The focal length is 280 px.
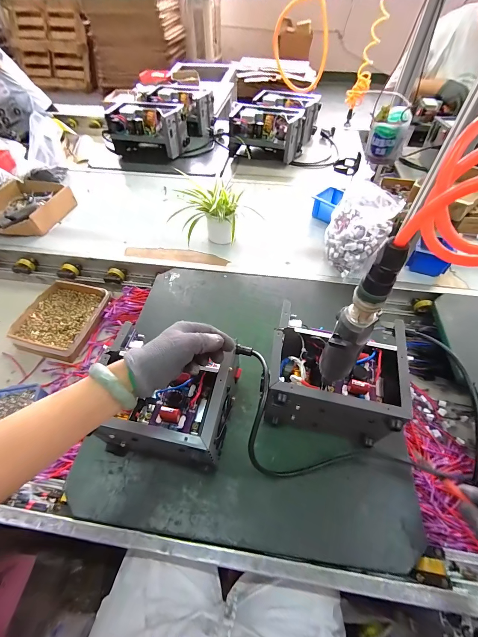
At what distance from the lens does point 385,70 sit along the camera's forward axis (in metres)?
1.30

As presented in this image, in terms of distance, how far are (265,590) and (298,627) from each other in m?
0.07

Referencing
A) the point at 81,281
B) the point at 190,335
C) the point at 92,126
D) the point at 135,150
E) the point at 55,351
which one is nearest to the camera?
the point at 190,335

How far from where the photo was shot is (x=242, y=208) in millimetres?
852

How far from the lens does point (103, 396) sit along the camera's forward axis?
1.066 ft

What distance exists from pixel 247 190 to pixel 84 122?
1263 millimetres

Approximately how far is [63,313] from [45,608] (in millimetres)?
919

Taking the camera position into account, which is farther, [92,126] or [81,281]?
[92,126]

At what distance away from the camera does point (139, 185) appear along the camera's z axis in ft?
3.94

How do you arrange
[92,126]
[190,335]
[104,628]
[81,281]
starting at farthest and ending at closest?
[92,126], [81,281], [104,628], [190,335]

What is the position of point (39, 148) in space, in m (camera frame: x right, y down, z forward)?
(-0.765, -0.650, 1.086)

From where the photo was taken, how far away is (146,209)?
1023 mm

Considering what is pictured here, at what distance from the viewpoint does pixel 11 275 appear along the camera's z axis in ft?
2.95

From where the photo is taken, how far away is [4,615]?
2.233 feet

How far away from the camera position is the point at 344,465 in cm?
49.8

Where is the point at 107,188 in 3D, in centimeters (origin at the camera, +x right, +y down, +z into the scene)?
(-52.1, -51.8, 112.9)

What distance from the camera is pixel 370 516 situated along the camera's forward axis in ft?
1.50

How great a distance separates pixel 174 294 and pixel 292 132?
85.6cm

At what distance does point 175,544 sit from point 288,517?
18.4cm

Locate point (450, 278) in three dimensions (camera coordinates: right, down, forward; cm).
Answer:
(56.8, -10.8, 76.2)

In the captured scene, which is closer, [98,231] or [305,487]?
[305,487]

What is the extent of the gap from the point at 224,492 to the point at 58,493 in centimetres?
31.2

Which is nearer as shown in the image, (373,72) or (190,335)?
(190,335)
